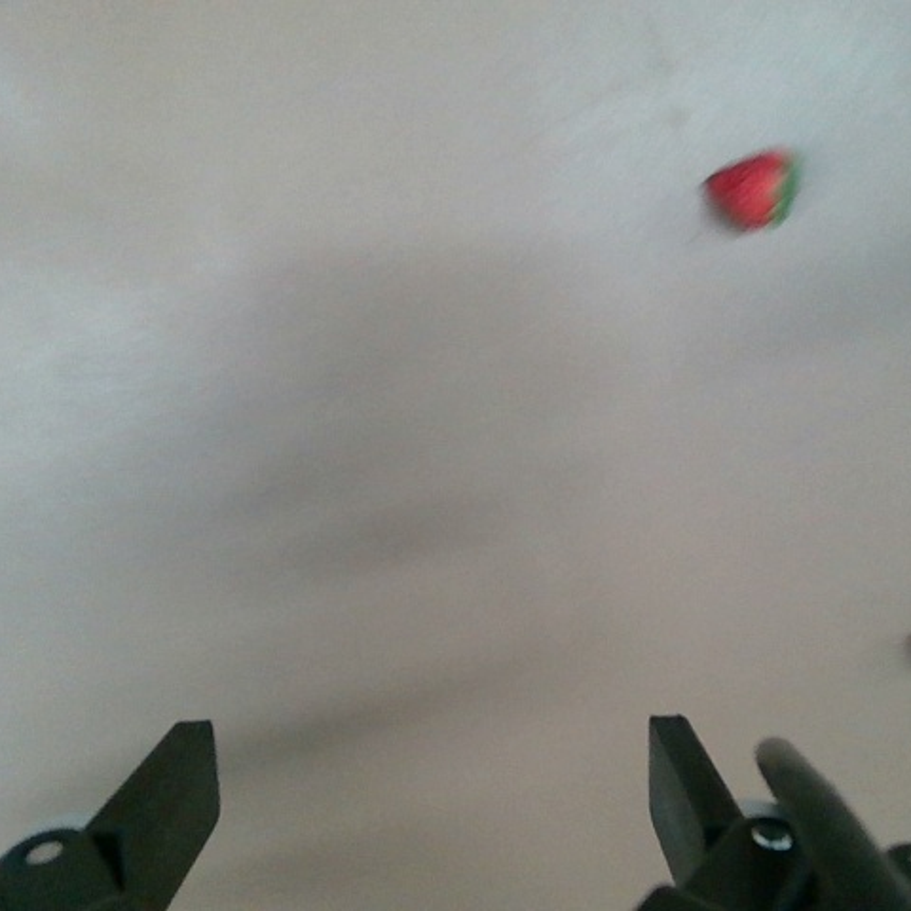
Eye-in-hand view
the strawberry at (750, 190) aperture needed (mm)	36
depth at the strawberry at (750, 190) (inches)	12.1
